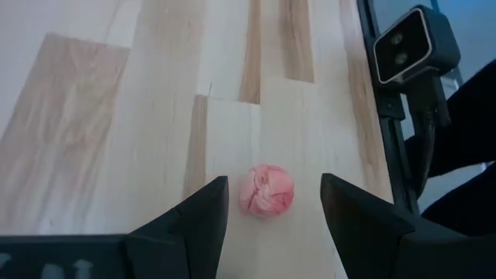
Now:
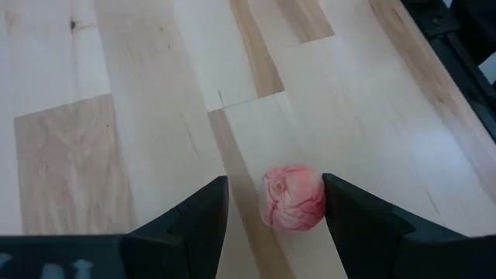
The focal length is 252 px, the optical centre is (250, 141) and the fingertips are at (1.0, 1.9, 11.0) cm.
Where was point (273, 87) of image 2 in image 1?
[252, 99]
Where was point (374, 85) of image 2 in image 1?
[327, 131]
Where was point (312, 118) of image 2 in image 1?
[271, 133]
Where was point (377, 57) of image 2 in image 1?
[338, 112]
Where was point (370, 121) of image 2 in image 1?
[313, 155]
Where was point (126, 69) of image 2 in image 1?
[150, 37]
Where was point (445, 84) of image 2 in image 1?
[377, 153]
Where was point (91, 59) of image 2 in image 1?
[127, 18]
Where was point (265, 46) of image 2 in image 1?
[260, 66]
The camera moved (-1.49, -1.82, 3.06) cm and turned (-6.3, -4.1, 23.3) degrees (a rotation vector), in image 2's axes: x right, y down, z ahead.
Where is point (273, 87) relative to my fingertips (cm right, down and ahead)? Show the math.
Match in image 1: (252, 99)
Lens distortion: small
Without the rotation = (252, 99) rotated by (6.3, 4.1, -23.3) degrees = (247, 70)
Parallax in x = 247 - 273 = -26 px
Pixels from centre = 247 - 250 = -3 px
Depth = (focal length · move right - pixels from centre · move ahead) / parallax = (252 · (-1.49) - (-3) · 3.06) / (-26) = (-375.48 - (-9.18)) / (-26) = -366.3 / (-26) = 14.1 cm
Right of the camera = (x - centre x) · depth / focal length = (273 - 250) · 14.1 / 252 = 1.3 cm
Down from the camera = (y - centre y) · depth / focal length = (87 - 141) · 14.1 / 252 = -3.0 cm
Offset = (right, down, depth) - fingertips = (1.3, -3.0, 14.1) - (1.0, 1.9, 11.0) = (0.3, -4.9, 3.1) cm
Would closing now pinch that exact spot? no
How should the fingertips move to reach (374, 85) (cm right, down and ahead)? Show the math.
Match in image 1: (327, 131)
Lens distortion: small
Without the rotation = (327, 131) rotated by (6.3, 4.1, -23.3) degrees = (332, 68)
Parallax in x = 332 - 374 = -42 px
Pixels from centre = 332 - 250 = 82 px
Depth = (focal length · move right - pixels from centre · move ahead) / parallax = (252 · (-1.49) - 82 · 3.06) / (-42) = (-375.48 - 250.92) / (-42) = -626.4 / (-42) = 14.9 cm
Right of the camera = (x - centre x) · depth / focal length = (374 - 250) · 14.9 / 252 = 7.3 cm
Down from the camera = (y - centre y) · depth / focal length = (85 - 141) · 14.9 / 252 = -3.3 cm
Offset = (right, down, depth) - fingertips = (7.3, -3.3, 14.9) - (1.0, 1.9, 11.0) = (6.3, -5.2, 3.9) cm
Would closing now pinch that exact spot? no
